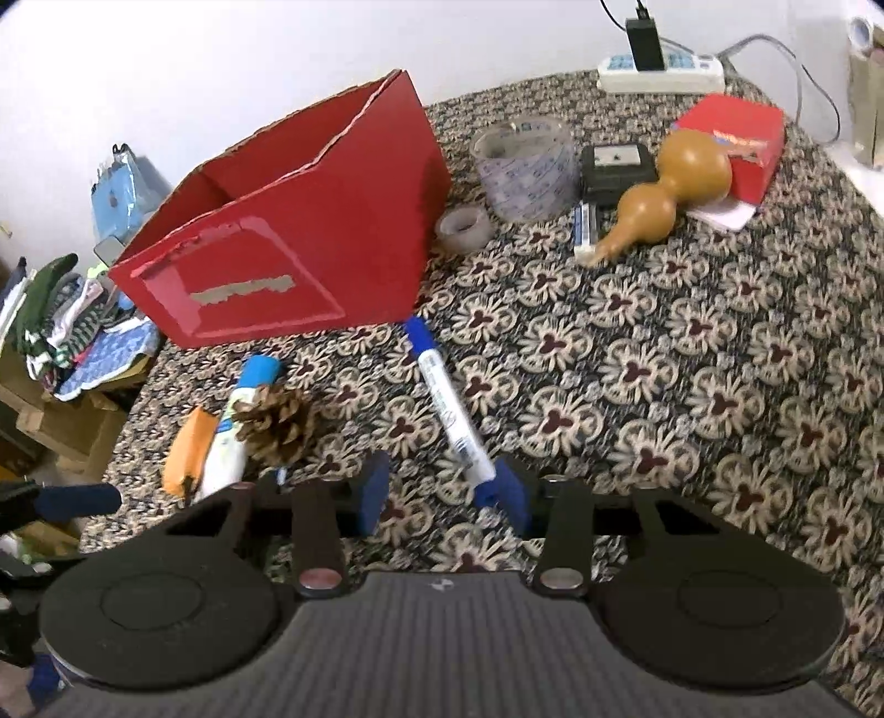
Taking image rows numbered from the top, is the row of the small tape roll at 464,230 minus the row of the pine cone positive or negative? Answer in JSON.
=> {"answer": "negative"}
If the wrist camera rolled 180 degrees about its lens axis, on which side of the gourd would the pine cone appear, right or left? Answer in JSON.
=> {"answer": "right"}
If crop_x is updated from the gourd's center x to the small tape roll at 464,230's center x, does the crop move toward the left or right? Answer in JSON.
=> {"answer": "left"}
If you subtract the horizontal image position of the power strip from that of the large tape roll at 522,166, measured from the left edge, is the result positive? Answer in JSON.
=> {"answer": "no"}
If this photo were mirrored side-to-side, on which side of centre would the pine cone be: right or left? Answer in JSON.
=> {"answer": "right"}
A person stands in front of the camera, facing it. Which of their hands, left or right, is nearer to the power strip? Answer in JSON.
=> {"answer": "left"}
